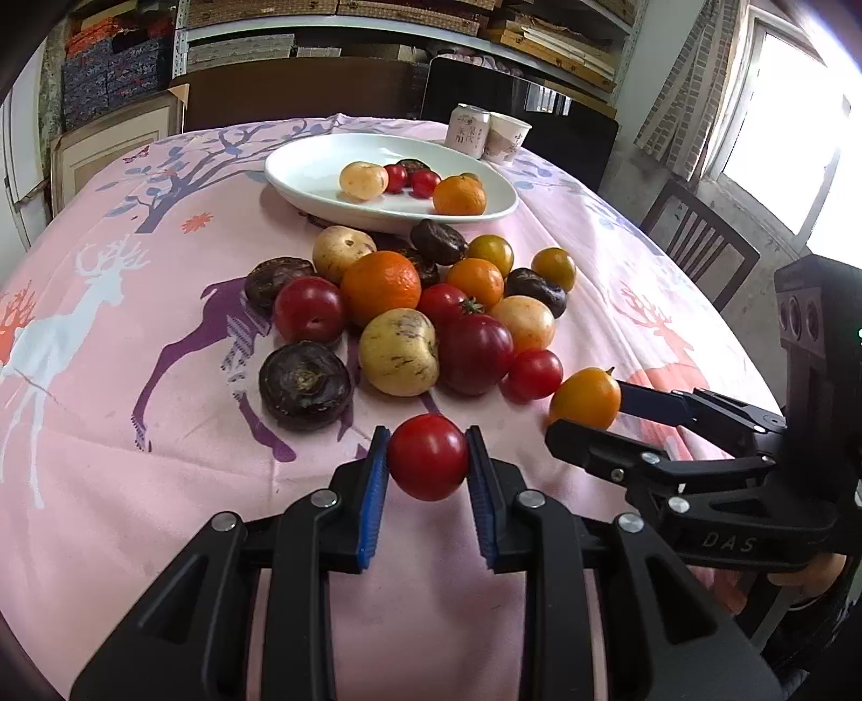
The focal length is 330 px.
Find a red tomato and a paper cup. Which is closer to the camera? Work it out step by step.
Red tomato: at (426, 451), depth: about 10.2 cm
Paper cup: at (507, 135), depth: about 43.6 cm
Depths: 10.2 < 43.6
Closer: red tomato
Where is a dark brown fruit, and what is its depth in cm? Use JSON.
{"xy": [273, 273], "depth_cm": 16.7}
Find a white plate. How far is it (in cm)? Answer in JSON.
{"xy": [303, 169], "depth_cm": 29.5}
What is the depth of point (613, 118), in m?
1.129
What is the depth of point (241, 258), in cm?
20.7
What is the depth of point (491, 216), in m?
0.243
